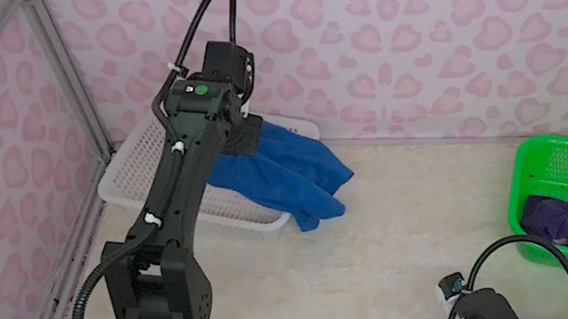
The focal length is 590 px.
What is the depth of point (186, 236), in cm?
62.7
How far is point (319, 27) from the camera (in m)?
1.060
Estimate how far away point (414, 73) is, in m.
1.142
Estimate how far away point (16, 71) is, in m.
0.978
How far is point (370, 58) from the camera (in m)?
1.112
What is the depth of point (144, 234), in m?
0.608
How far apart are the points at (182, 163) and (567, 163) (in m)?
0.757
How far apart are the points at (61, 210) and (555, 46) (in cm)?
98.3
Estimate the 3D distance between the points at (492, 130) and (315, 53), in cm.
41.5
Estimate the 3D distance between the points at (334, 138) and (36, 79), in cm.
56.2
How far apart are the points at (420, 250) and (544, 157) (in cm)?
29.2
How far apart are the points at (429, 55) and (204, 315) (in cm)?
67.6
